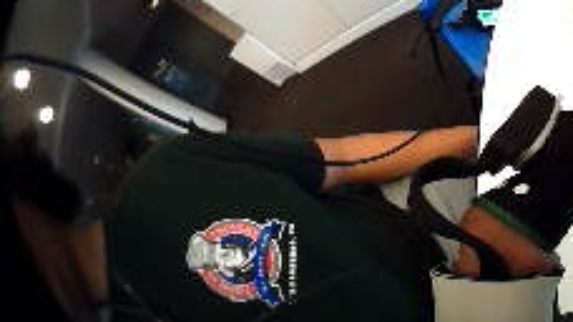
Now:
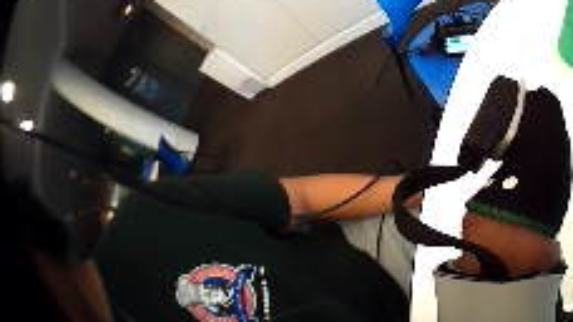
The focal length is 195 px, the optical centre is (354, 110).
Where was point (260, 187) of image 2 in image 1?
[292, 150]
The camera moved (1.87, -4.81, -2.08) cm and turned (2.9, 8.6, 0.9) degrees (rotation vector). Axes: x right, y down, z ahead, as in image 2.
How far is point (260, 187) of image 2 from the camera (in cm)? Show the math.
Match in image 1: (292, 150)
Lens distortion: too large to triangulate
Estimated depth: about 27.3 cm
